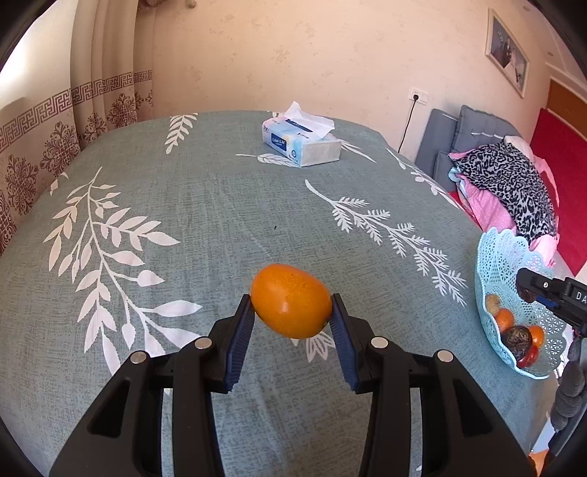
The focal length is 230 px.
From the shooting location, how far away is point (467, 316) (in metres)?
0.191

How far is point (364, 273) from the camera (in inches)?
8.70

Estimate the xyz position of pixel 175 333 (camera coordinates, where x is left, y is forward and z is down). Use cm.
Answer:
(9.1, 15.0, 7.1)

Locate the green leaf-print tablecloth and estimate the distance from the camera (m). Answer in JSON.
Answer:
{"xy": [206, 219], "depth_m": 0.242}

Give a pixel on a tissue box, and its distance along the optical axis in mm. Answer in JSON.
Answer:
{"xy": [301, 141], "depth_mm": 326}

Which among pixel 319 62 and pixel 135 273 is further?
pixel 319 62

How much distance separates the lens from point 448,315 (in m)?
0.191

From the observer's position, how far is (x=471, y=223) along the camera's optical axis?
0.319 meters

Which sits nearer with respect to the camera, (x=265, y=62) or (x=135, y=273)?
(x=135, y=273)

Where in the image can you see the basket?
(499,264)

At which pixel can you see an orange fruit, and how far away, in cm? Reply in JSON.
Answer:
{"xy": [291, 305], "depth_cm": 10.1}

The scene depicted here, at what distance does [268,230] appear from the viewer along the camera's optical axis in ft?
0.802

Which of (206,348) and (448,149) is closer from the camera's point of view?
(206,348)

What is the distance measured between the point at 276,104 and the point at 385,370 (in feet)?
3.953

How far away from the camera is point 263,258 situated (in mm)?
217

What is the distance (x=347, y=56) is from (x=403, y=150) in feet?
2.582

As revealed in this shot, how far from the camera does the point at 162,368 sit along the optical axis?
0.213ft

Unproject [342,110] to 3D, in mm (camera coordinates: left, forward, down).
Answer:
(-287, 1101, -741)

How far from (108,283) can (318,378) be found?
206mm

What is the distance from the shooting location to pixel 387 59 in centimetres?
89.8

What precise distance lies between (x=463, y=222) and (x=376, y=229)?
0.204m
